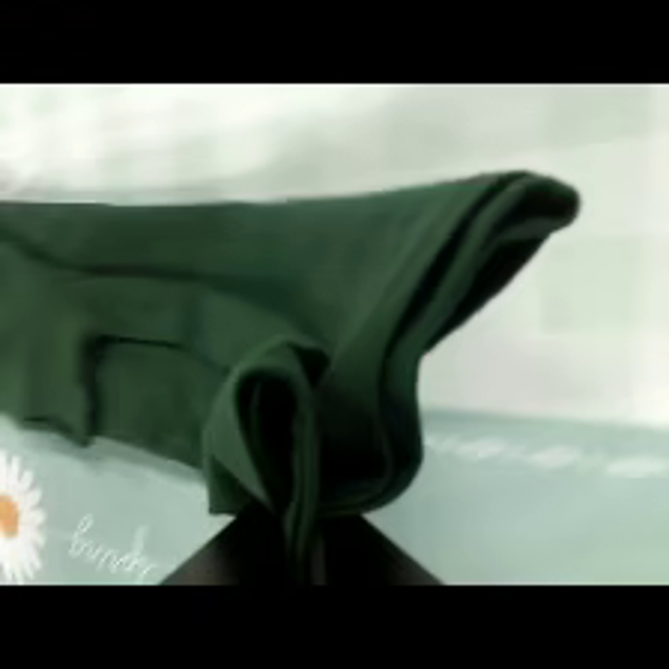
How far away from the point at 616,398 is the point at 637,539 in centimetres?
6.0

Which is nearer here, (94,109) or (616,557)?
(616,557)

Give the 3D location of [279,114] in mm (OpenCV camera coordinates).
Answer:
(-6, -139, 370)

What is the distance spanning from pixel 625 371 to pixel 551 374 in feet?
0.099

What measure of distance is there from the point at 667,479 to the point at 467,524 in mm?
93

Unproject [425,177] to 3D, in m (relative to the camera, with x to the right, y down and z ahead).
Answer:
(0.064, -0.092, 0.323)

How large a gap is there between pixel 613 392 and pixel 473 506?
3.44 inches

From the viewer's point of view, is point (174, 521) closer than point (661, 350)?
No

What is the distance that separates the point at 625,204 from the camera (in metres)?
0.272

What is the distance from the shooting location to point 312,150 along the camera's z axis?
1.184 ft

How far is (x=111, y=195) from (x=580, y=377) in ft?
1.071

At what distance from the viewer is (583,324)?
290 mm

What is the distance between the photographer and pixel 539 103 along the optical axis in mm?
285

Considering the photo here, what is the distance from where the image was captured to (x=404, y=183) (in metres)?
0.331

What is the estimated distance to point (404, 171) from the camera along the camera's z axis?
33.0 centimetres

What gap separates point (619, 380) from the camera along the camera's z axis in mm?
286

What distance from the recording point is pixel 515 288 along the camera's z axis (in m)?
0.306

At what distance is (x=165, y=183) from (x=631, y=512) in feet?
1.052

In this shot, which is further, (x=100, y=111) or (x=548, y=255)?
(x=100, y=111)

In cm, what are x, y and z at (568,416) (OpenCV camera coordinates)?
(12.2, 2.0, 30.1)

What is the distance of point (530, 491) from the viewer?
316 mm
